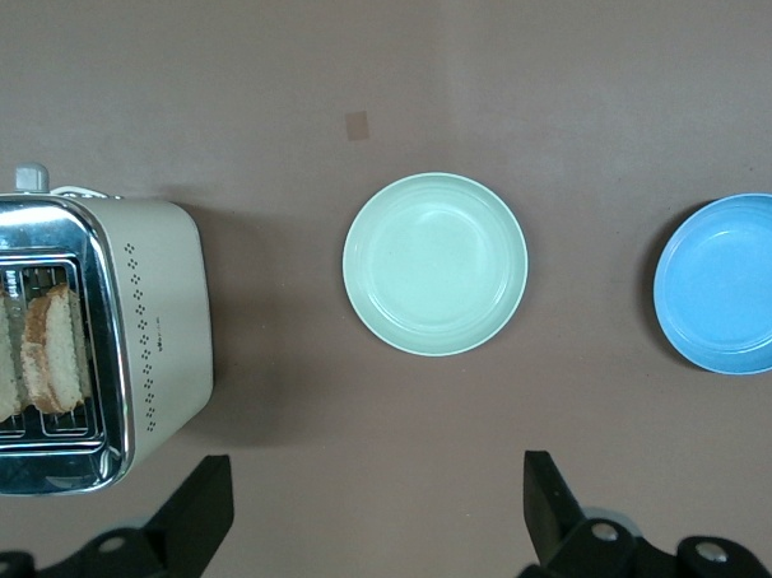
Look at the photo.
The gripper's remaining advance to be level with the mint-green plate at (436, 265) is 15 inches.
